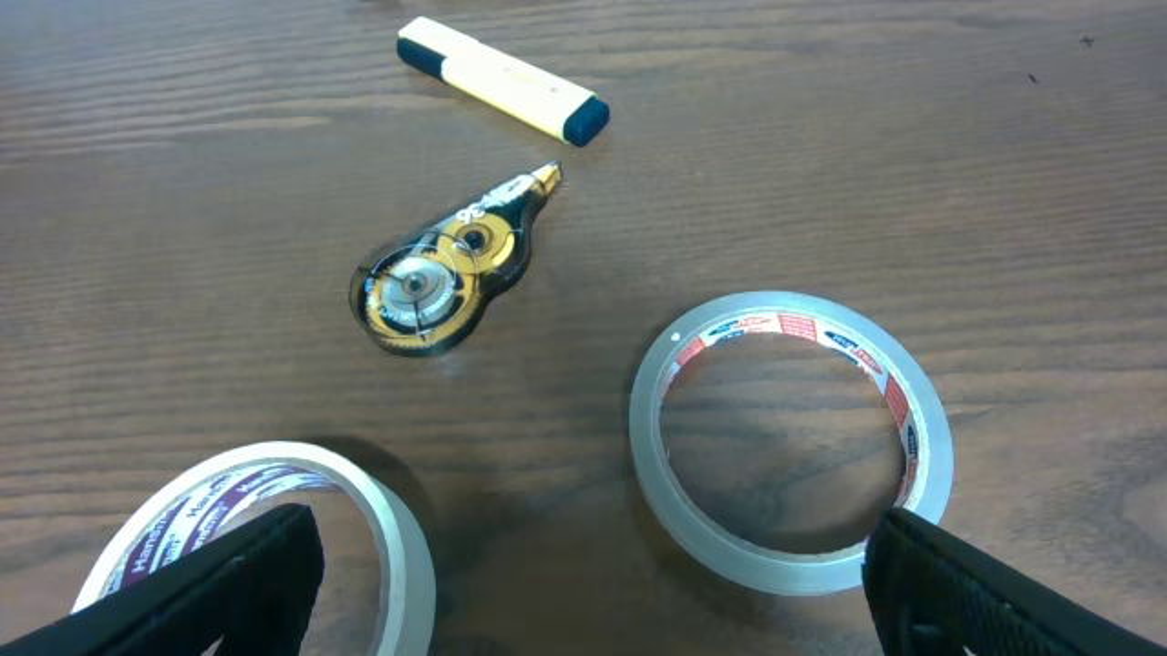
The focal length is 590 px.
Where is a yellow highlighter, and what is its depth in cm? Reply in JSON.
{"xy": [537, 97], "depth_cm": 25.8}
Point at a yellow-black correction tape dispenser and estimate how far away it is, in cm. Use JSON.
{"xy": [427, 283], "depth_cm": 21.5}
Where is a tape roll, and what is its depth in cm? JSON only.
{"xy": [784, 312], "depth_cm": 20.0}
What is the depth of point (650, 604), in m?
0.17
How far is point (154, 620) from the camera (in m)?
0.06
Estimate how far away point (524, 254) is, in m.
0.23
